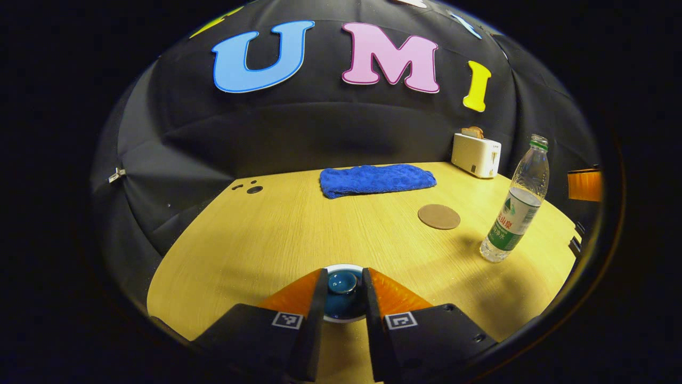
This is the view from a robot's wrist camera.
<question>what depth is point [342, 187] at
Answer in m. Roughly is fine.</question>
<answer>~0.43 m.</answer>
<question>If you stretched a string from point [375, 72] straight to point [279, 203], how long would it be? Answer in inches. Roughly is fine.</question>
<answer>~21 in.</answer>
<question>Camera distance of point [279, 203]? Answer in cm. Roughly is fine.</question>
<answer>~41 cm.</answer>
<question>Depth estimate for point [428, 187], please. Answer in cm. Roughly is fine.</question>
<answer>~44 cm.</answer>
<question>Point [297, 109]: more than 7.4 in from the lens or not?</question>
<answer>Yes.</answer>
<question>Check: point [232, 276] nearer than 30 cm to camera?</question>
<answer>Yes.</answer>
